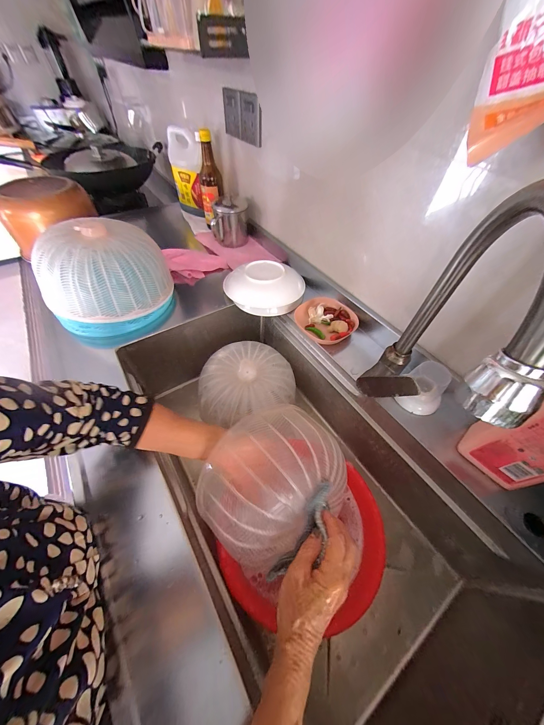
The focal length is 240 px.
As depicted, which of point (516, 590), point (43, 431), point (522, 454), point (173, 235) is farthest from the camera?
point (173, 235)

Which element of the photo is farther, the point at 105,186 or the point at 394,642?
the point at 105,186

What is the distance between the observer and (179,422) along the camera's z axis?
35.0 cm

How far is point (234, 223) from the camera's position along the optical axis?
72.2 cm

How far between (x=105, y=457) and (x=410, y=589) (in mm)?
582

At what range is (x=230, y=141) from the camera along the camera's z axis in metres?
0.68

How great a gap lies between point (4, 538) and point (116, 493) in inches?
9.33

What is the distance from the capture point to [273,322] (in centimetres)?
64.7

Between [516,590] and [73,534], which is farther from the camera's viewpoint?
[516,590]

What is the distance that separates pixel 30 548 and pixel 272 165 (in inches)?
35.73

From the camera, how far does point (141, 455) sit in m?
0.41

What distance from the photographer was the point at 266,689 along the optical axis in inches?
8.56

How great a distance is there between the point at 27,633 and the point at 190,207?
1.03 m

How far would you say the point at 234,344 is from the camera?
0.59 m

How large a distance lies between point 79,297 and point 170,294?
16.6 centimetres

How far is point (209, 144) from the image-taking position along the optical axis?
0.65 metres

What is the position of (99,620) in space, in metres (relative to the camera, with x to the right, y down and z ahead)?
(-0.172, 0.258, 0.244)

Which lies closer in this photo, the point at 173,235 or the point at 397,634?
the point at 397,634

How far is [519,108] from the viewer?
205 millimetres

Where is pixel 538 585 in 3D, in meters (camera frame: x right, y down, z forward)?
(0.365, 0.306, 0.335)

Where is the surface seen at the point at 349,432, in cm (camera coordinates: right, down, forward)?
(17.9, 16.2, 56.2)

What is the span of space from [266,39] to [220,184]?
1.088 ft

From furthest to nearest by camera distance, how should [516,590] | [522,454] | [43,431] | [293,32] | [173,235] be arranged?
1. [173,235]
2. [293,32]
3. [516,590]
4. [522,454]
5. [43,431]
